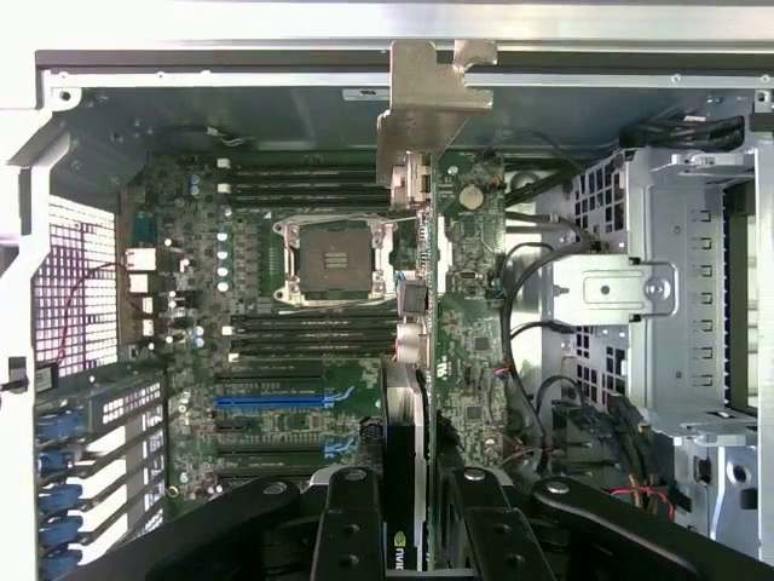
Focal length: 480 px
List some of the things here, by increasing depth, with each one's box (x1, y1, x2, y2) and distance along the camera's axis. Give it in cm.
- silver metal bracket: [377, 40, 497, 185], 11.8 cm
- silver metal bracket: [547, 254, 676, 326], 32.3 cm
- black memory slot: [219, 171, 377, 188], 39.0 cm
- black memory slot: [229, 195, 389, 211], 39.3 cm
- black memory slot: [233, 343, 394, 361], 39.3 cm
- blue expansion slot: [214, 386, 354, 410], 39.3 cm
- green computer motherboard: [134, 151, 506, 514], 39.5 cm
- black memory slot: [216, 442, 323, 455], 39.5 cm
- CPU socket: [273, 214, 397, 306], 39.6 cm
- black memory slot: [232, 327, 395, 345], 39.6 cm
- black memory slot: [231, 309, 398, 326], 39.7 cm

